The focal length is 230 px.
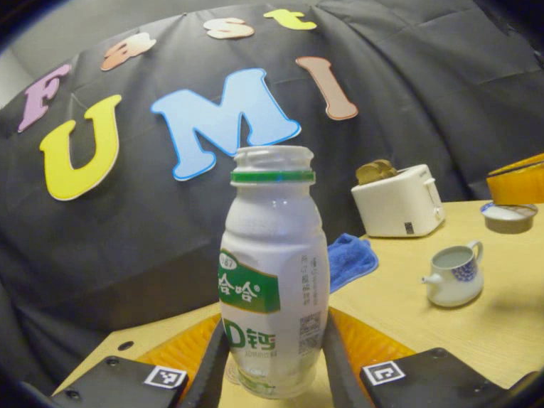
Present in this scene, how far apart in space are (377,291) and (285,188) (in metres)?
0.33

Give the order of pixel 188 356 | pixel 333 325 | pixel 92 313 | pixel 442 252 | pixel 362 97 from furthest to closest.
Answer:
pixel 362 97 → pixel 92 313 → pixel 442 252 → pixel 333 325 → pixel 188 356

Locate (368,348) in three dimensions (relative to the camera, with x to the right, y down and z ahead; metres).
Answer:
(0.047, 0.077, 0.080)

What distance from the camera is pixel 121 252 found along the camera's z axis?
504mm

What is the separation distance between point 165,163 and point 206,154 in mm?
116

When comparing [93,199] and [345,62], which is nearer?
[93,199]

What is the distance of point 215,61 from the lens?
24.32 inches

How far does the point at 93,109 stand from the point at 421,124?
1069mm

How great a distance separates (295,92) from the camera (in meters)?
0.66

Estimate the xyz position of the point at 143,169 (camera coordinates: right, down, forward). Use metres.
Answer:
(-0.347, -0.110, 0.539)

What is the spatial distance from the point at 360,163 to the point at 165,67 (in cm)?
74.5

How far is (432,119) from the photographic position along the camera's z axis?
55.9 cm

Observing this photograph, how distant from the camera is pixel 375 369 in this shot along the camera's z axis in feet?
0.19

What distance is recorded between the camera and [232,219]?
0.313 ft

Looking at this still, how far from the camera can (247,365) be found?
0.319 ft

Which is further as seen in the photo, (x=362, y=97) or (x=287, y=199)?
(x=362, y=97)

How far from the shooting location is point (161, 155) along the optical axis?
0.55m

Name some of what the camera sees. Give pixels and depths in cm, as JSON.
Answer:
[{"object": "bottle", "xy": [273, 273], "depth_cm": 8.6}]
